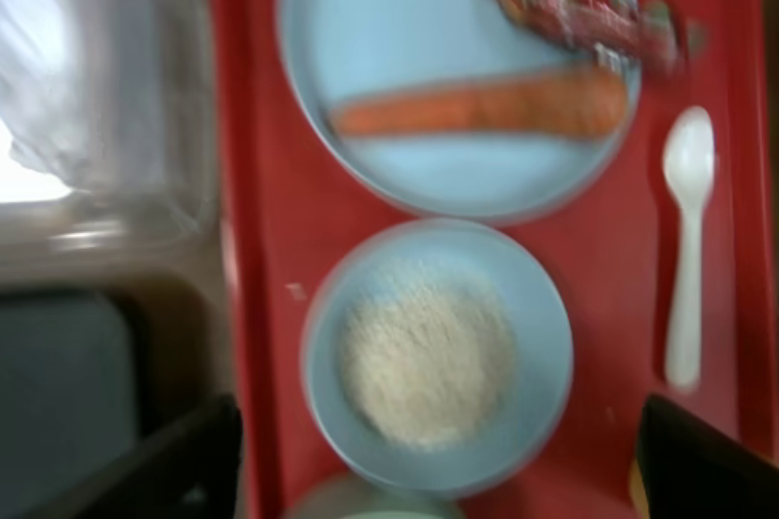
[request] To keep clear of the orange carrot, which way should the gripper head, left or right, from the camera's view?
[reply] left
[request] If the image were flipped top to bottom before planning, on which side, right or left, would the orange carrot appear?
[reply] right
